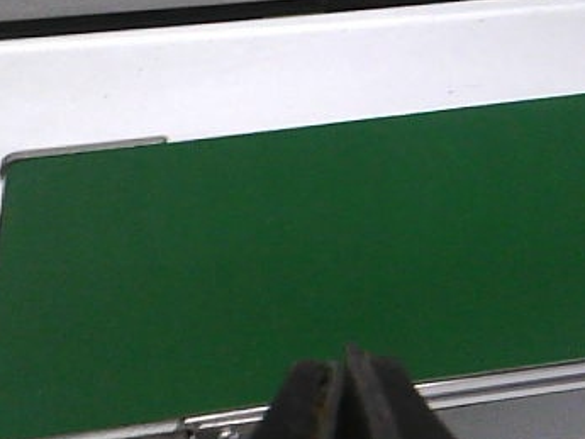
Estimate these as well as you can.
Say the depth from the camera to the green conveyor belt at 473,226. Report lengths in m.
Roughly 0.365 metres.
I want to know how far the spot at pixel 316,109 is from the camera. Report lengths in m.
Roughly 0.519 metres.
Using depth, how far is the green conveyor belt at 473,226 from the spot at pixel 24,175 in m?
Roughly 0.209 metres.
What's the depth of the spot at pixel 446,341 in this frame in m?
Roughly 0.328 metres.
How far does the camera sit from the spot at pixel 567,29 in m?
Roughly 0.557 metres.
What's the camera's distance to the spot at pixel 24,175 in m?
Roughly 0.397 metres.
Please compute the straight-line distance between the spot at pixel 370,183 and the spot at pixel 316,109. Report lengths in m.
Roughly 0.146 metres.
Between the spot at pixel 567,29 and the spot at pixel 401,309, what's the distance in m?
Roughly 0.308 metres.
